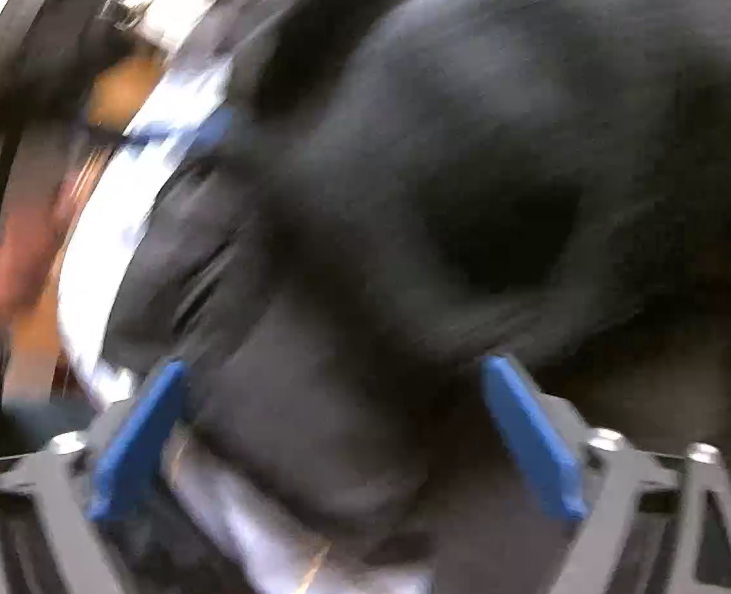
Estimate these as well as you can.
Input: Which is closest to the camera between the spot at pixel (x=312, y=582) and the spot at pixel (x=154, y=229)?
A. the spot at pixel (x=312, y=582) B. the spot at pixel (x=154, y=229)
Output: A.
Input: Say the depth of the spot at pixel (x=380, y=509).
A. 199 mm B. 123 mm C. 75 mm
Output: A.
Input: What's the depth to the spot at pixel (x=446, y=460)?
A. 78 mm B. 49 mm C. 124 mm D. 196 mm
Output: D.
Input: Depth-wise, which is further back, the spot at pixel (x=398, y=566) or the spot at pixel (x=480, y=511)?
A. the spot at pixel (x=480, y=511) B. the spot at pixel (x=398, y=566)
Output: B.
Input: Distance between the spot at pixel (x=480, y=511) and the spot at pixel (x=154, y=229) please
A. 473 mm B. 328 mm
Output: B.
